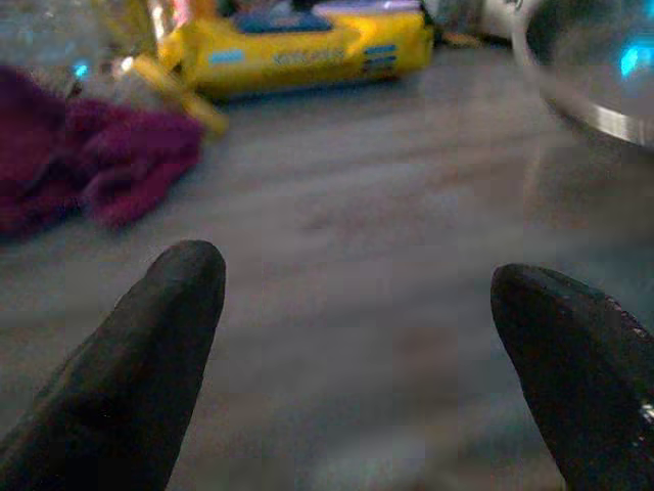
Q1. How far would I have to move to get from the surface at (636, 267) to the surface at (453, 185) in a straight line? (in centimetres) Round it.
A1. Roughly 9cm.

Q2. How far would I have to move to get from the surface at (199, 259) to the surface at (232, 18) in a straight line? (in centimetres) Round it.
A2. Roughly 34cm.

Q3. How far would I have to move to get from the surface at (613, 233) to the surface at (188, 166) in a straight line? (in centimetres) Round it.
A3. Roughly 22cm.

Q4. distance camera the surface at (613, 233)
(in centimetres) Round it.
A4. About 17cm from the camera.

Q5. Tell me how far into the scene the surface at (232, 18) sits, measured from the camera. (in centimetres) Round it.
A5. The camera is 36cm from the surface at (232, 18).

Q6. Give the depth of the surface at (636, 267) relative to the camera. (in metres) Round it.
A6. It's roughly 0.15m from the lens.

